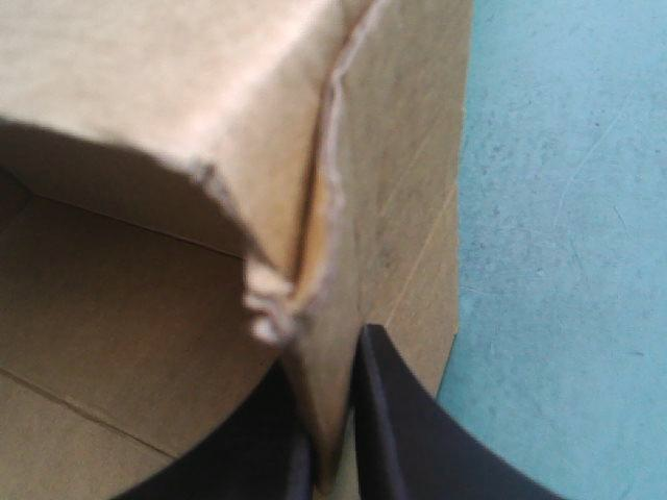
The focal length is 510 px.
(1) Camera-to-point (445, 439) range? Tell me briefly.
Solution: Close to 7 centimeters.
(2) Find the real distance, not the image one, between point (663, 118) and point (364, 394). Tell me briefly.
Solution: Just about 29 centimeters.
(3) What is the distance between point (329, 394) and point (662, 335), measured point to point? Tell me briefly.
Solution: roughly 22 centimeters
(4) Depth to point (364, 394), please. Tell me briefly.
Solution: Depth: 9 centimeters.
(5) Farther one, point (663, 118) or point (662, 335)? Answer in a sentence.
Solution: I think point (663, 118).
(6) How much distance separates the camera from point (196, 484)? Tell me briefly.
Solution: Looks like 6 centimeters.
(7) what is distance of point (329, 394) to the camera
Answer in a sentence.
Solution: It's about 9 centimeters away.
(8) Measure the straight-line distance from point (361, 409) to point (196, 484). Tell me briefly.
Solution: Straight line: 4 centimeters.
